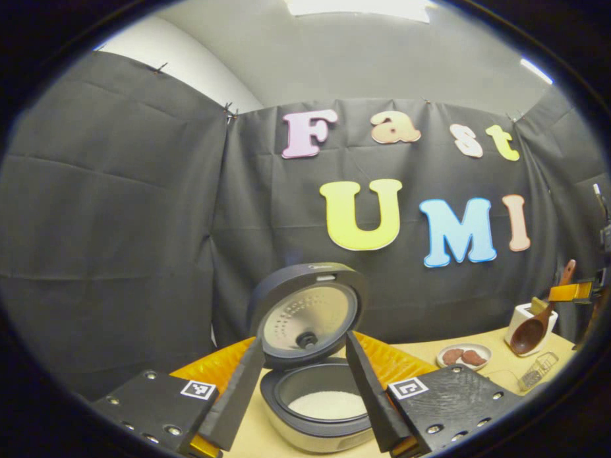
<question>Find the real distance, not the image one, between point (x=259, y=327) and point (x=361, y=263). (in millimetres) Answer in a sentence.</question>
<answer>Between point (x=259, y=327) and point (x=361, y=263), the distance is 611 millimetres.</answer>
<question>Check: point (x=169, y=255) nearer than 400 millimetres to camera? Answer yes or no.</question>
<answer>no</answer>
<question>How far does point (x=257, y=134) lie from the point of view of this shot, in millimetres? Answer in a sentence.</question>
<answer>Measured from the camera, point (x=257, y=134) is 1116 millimetres away.</answer>
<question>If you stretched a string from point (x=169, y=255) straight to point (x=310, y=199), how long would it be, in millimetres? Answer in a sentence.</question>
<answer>The distance separating point (x=169, y=255) and point (x=310, y=199) is roughly 671 millimetres.</answer>
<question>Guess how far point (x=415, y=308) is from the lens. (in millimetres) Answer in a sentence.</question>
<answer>Point (x=415, y=308) sits 719 millimetres from the camera.</answer>
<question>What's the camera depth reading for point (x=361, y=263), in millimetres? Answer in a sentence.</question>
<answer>Point (x=361, y=263) is at a depth of 811 millimetres.</answer>
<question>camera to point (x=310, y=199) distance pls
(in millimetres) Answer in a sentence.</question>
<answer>Seen from the camera, point (x=310, y=199) lies at a depth of 925 millimetres.</answer>
